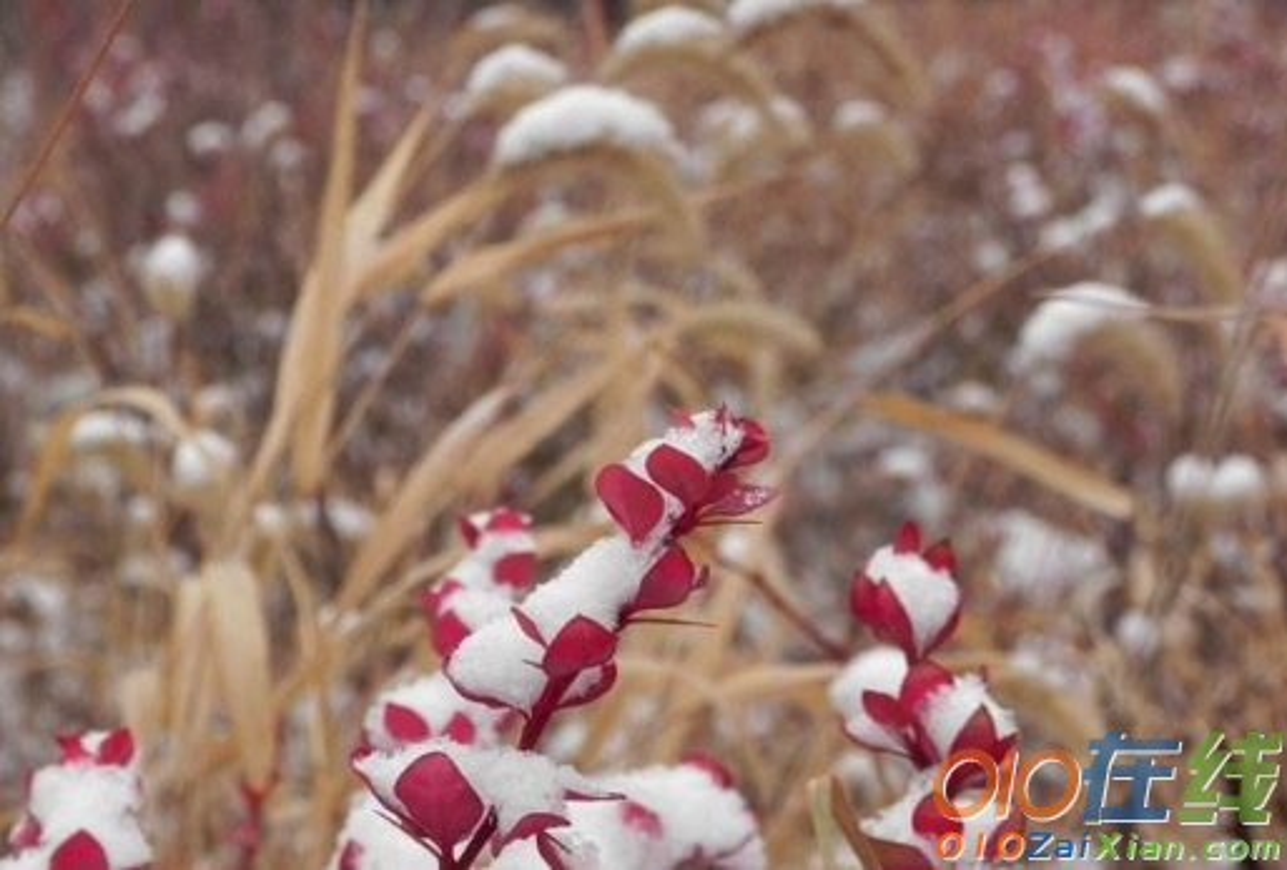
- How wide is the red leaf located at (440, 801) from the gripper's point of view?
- 0.014 m.
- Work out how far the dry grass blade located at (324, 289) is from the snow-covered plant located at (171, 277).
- 0.286 m.
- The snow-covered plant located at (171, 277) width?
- 0.029 m.
